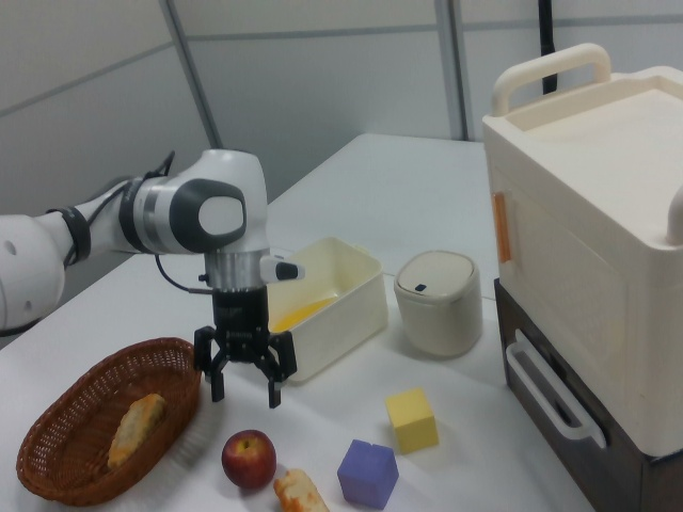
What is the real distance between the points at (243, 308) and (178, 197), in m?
0.182
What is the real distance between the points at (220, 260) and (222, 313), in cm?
7.2
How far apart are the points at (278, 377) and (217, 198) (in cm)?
26.0
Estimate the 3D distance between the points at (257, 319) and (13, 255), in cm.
35.2
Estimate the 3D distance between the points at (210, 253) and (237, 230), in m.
0.065
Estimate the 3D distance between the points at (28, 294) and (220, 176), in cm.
28.7
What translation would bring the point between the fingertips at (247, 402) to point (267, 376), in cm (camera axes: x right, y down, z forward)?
3.2, -4.4, -3.5
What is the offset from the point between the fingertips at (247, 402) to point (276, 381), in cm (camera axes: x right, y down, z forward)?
4.5, -3.6, -3.4
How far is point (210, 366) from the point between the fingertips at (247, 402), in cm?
7.2
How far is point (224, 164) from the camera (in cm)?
80.8
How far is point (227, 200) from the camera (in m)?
0.777
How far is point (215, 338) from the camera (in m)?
0.896
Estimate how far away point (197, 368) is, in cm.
91.4
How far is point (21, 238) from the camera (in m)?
0.583
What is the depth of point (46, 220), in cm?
71.5
